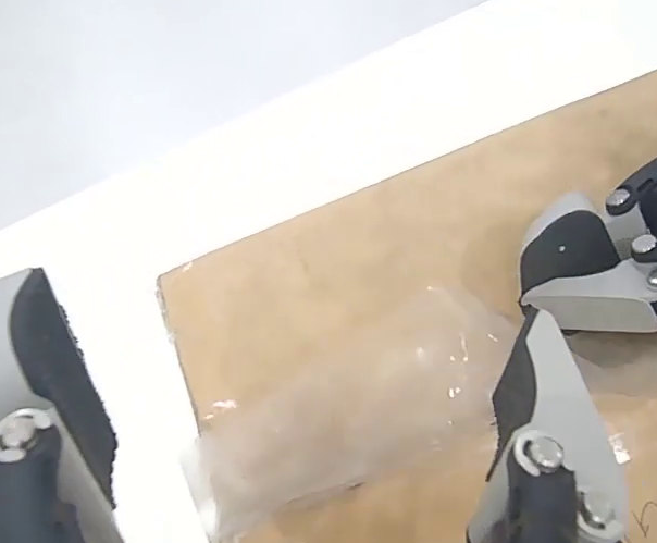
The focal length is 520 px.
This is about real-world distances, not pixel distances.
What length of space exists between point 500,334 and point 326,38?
51.08 inches

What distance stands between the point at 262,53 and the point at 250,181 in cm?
102.2

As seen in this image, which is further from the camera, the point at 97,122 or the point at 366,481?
the point at 97,122

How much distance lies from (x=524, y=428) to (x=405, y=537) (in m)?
0.12

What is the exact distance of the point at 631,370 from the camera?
0.21 meters

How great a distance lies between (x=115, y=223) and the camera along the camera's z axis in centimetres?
47.3

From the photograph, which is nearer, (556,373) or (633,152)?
(556,373)

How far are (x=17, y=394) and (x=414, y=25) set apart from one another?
56.35 inches

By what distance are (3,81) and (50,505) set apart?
1.75 metres

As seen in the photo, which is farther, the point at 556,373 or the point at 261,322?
the point at 261,322

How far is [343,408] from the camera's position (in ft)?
0.72

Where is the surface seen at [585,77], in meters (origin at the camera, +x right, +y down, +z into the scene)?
(0.223, -0.168, 0.468)

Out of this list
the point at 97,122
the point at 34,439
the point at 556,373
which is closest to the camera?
the point at 34,439

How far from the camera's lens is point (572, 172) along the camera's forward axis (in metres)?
0.25

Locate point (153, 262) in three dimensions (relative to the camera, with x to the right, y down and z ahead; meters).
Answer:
(-0.154, -0.008, 0.453)

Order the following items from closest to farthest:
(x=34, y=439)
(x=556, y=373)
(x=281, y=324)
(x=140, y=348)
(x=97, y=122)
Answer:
(x=34, y=439) < (x=556, y=373) < (x=281, y=324) < (x=140, y=348) < (x=97, y=122)

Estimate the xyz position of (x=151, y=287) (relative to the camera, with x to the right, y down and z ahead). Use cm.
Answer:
(-15.3, 1.4, 44.3)

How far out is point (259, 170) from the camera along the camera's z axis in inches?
18.70

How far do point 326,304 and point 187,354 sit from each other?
7.0 cm

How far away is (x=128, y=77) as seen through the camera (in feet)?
4.57

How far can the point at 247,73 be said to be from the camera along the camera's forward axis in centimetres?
134.5

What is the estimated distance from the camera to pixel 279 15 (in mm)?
1413

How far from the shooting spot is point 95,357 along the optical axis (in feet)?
1.39
